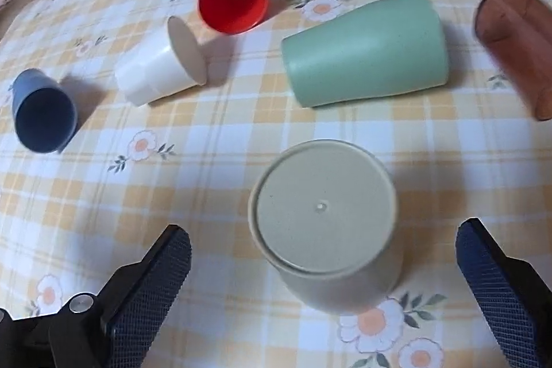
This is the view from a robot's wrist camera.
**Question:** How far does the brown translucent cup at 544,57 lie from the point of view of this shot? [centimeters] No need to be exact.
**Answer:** 20 cm

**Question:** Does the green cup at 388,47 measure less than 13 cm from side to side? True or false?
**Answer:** true

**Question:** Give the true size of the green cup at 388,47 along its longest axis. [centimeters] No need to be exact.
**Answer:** 10 cm

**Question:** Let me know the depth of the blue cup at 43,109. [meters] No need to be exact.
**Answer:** 0.30 m

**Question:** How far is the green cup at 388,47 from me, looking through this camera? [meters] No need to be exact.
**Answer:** 0.22 m

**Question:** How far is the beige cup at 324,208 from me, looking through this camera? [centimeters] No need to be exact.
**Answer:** 12 cm

